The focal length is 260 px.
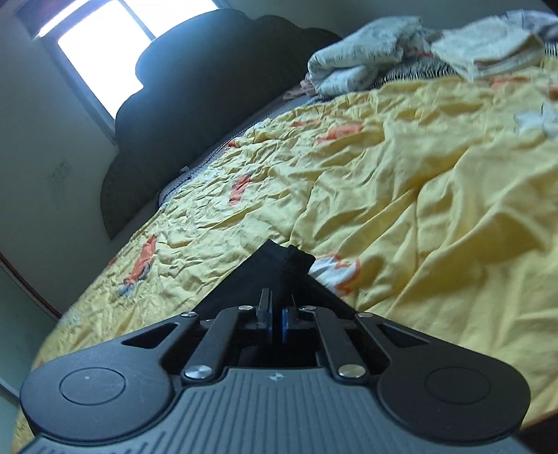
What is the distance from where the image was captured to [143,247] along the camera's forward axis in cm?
60.6

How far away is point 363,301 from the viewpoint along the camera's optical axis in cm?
15.6

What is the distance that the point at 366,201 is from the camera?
0.222 m

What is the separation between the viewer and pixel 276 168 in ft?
1.314

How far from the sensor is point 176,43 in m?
1.105

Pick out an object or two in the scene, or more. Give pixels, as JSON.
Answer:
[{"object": "window", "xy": [101, 52]}, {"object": "pants", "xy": [279, 265]}]

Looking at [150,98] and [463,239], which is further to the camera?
[150,98]

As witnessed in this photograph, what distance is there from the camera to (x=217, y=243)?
0.350m

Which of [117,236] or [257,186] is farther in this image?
[117,236]

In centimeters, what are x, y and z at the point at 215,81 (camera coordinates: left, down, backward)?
(35.6, -86.7, -126.6)

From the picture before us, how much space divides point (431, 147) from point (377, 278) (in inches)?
5.07

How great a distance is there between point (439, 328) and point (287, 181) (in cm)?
27.8

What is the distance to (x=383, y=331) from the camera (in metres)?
0.078

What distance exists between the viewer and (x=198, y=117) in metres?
1.290

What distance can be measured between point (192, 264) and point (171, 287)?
4.5 cm

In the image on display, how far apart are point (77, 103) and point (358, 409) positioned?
1.680m

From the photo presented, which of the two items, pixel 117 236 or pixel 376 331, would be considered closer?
pixel 376 331

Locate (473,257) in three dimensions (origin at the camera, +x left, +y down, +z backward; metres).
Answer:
(-0.108, 0.012, -0.114)
